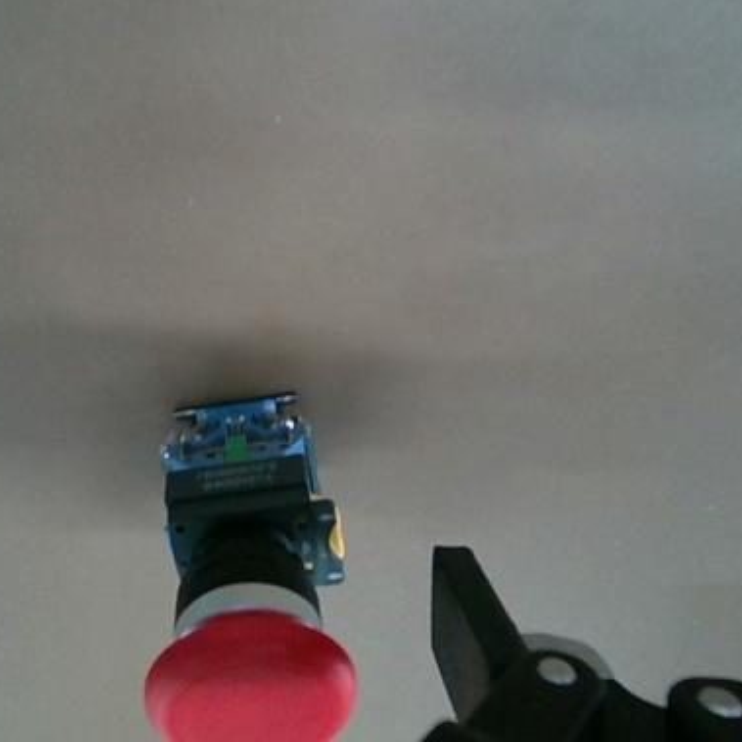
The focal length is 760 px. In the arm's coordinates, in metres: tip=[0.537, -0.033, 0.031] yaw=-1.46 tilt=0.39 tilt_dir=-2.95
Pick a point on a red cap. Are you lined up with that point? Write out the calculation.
Red cap: pixel (257, 674)
Spot straight below the gripper: (213, 567)
Offset right in the picture ≈ 0.008 m
Offset up in the picture ≈ 0.010 m (measured parallel to the ground, though from here the point appears below the landing spot)
Picture right, in the arm's axes = (cos(yaw), sin(yaw)) = (cos(-1.46), sin(-1.46)) = (0.111, -0.994)
Picture up, in the arm's axes = (-sin(yaw), cos(yaw)) = (0.994, 0.111)
Move = offset right × picture right + offset up × picture up = 0.008 × (0.111, -0.994) + 0.010 × (0.994, 0.111) = (0.011, -0.007) m
New position = tip + move = (0.537, -0.033) + (0.011, -0.007) = (0.548, -0.040) m
Distance to move = √(0.011² + (-0.007)²) = 0.013 m
Lined up (within 0.02 m)? 0.013 < 0.02, so yes
